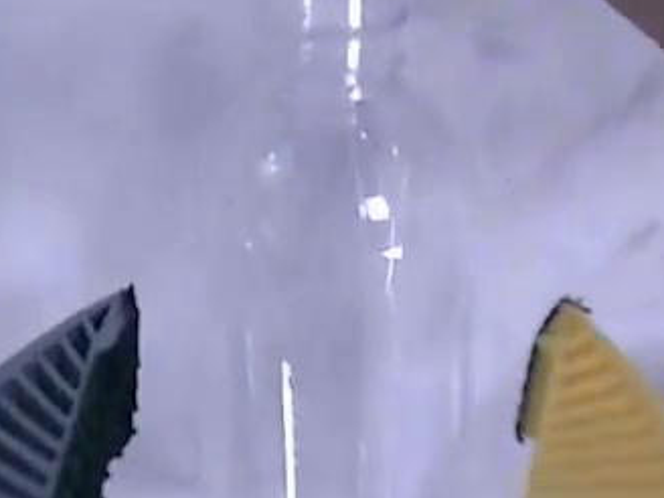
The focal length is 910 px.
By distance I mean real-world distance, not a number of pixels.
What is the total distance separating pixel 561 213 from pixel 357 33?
4.7cm

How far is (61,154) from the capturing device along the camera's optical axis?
13.9 centimetres

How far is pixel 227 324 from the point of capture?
159mm

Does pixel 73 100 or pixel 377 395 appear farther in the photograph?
pixel 377 395

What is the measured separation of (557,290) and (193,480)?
0.075 meters

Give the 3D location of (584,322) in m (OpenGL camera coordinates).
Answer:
(0.033, -0.010, -0.129)

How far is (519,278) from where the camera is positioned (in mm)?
161

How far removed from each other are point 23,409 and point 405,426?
8.5 cm

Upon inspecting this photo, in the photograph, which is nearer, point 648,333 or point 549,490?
point 549,490

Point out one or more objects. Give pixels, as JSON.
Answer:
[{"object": "clear capless bottle", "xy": [339, 302]}]

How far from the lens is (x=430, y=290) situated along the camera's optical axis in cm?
16.0

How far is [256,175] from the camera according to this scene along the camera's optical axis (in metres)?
0.145

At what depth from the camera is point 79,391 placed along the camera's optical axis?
0.109 meters

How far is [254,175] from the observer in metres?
0.145

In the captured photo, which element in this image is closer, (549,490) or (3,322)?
(549,490)

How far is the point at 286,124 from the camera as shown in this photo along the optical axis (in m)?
0.142

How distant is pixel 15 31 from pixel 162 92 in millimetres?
24

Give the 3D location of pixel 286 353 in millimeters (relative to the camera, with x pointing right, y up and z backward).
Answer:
(-8, -18, -163)
